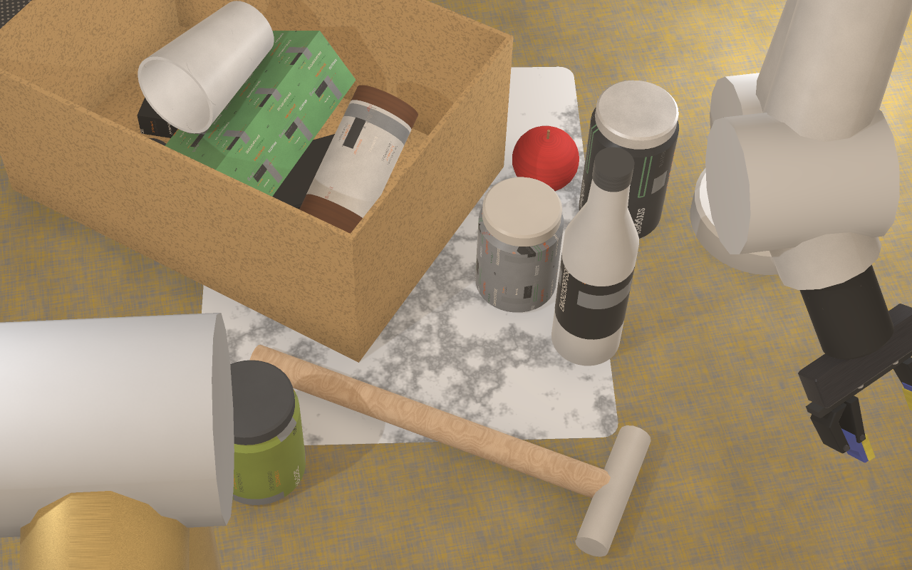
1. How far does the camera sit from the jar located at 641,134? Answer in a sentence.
Relative to the camera, the jar located at 641,134 sits at a depth of 1.25 m.
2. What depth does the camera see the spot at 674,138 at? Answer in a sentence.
The photo places the spot at 674,138 at a depth of 1.27 m.
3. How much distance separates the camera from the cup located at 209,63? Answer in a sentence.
The camera sees the cup located at 209,63 at a depth of 1.24 m.
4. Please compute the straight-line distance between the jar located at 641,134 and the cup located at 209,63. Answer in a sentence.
The straight-line distance between the jar located at 641,134 and the cup located at 209,63 is 0.37 m.
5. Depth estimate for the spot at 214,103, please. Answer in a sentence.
Looking through the camera, the spot at 214,103 is about 1.24 m away.
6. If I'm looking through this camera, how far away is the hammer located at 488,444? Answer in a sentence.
From where the picture was taken, the hammer located at 488,444 is about 1.20 m away.
